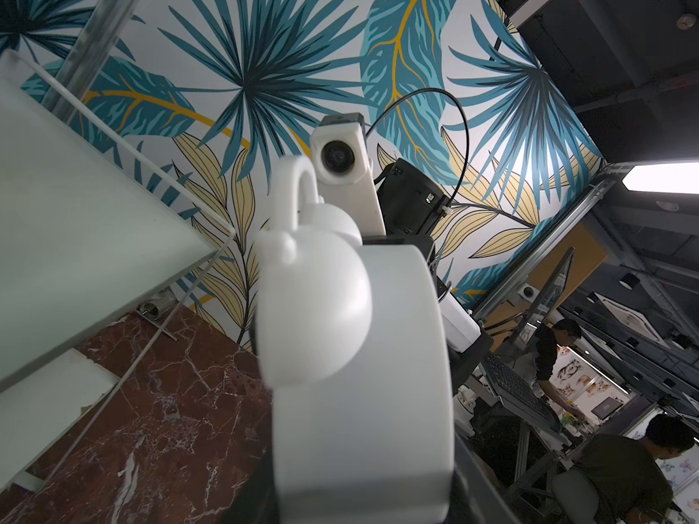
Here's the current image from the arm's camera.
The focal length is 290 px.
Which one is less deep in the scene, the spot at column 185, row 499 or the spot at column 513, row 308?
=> the spot at column 185, row 499
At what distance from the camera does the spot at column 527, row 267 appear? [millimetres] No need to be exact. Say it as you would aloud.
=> seven hundred fifty millimetres
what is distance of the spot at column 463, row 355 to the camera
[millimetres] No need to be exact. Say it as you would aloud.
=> four hundred eighty-nine millimetres
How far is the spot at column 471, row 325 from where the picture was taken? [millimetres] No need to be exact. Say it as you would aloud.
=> four hundred sixty-eight millimetres
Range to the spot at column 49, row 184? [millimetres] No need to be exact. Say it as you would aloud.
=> one hundred ninety-seven millimetres
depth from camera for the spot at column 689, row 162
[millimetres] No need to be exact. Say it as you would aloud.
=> five hundred eight millimetres
